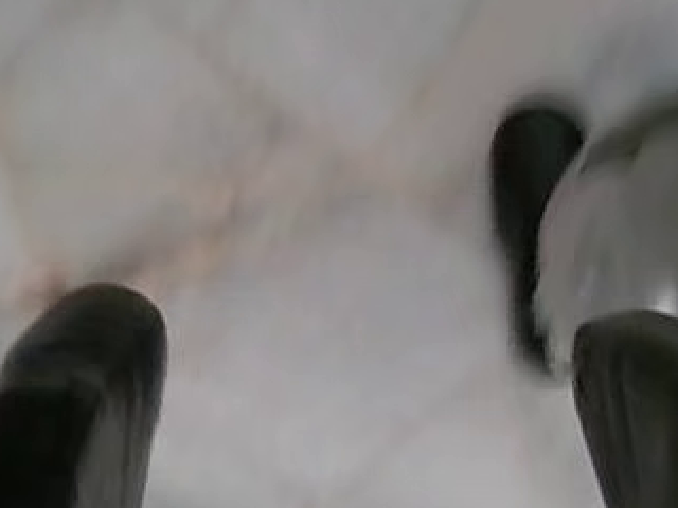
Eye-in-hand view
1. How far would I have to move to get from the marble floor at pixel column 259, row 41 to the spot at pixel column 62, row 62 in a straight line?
0.145 m.
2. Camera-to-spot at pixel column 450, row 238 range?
0.622 m.
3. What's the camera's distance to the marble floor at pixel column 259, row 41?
0.607 m.
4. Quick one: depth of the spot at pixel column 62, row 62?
0.619 m.
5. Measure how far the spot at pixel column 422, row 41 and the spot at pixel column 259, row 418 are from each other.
0.303 m.
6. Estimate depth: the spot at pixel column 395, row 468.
0.658 m.
